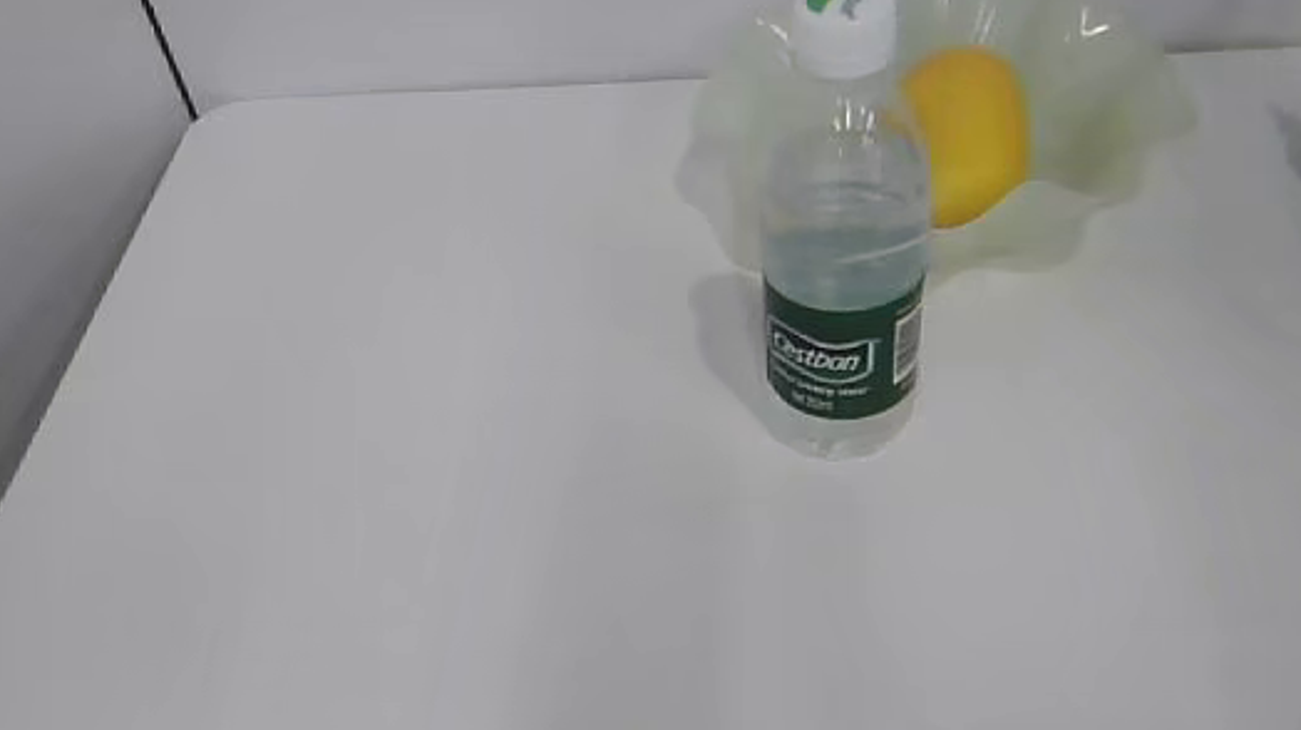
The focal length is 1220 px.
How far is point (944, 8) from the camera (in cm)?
60.0
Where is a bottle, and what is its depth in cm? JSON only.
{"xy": [845, 182], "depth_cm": 39.3}
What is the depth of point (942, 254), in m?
0.515
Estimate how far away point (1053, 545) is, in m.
0.442
